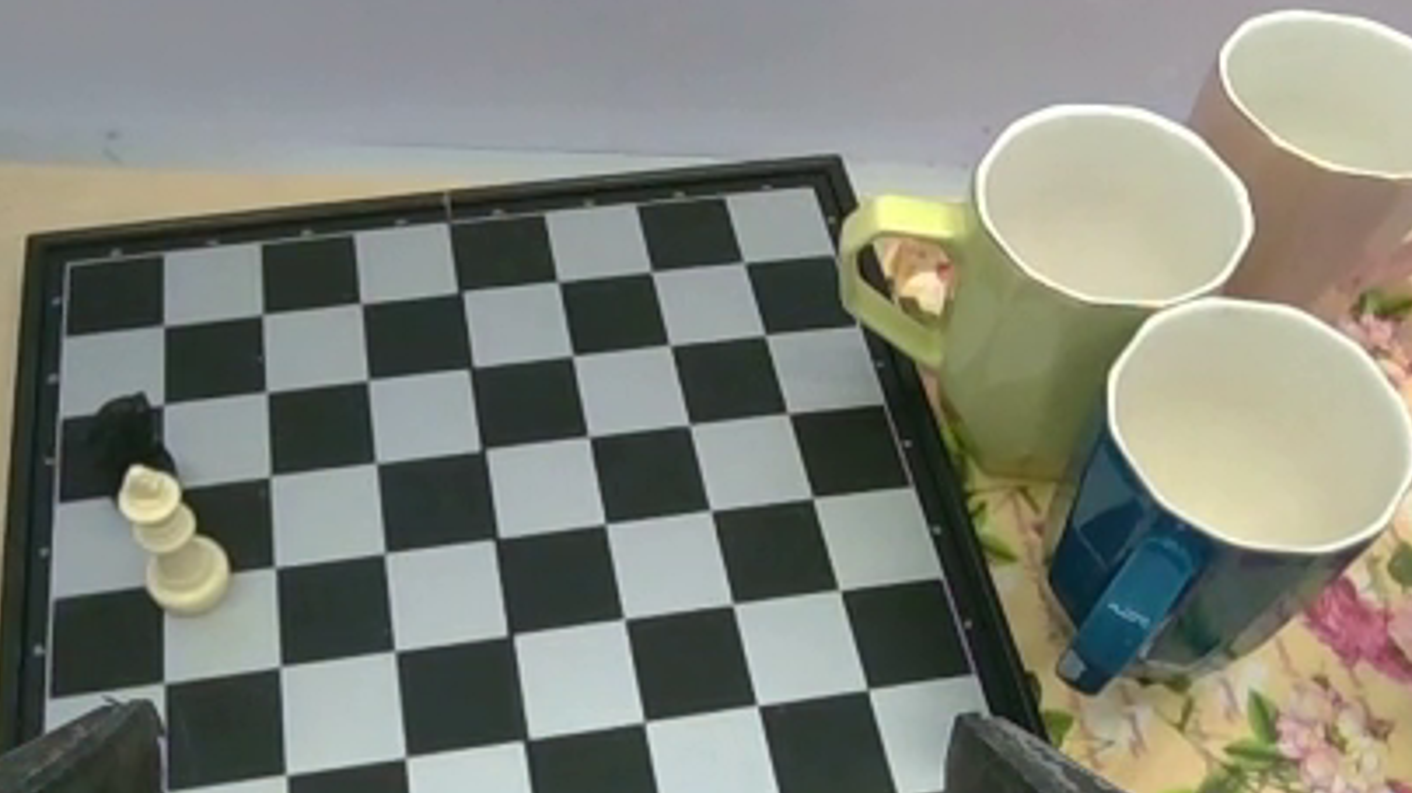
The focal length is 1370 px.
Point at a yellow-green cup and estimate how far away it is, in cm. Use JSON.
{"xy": [1099, 214], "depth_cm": 43.8}
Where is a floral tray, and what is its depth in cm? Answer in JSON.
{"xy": [1308, 752], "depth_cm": 43.8}
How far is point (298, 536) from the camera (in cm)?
44.5
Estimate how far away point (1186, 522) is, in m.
0.347
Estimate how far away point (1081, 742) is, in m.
0.438
